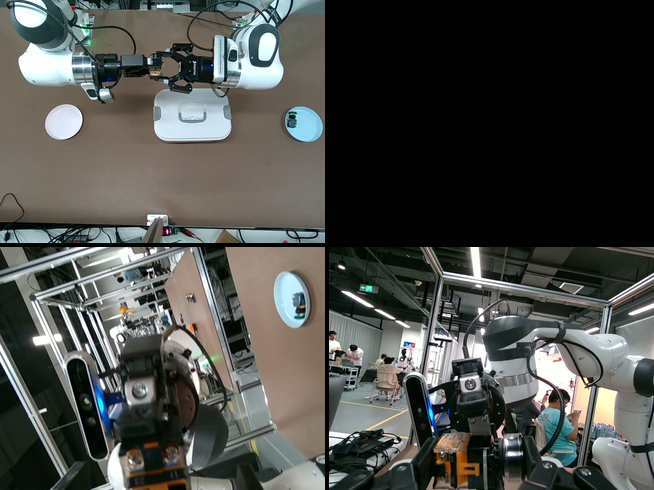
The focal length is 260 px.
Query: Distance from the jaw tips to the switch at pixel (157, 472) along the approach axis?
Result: Approx. 14 mm.
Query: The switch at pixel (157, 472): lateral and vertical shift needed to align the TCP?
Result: Left: 6 mm, down: 8 mm.
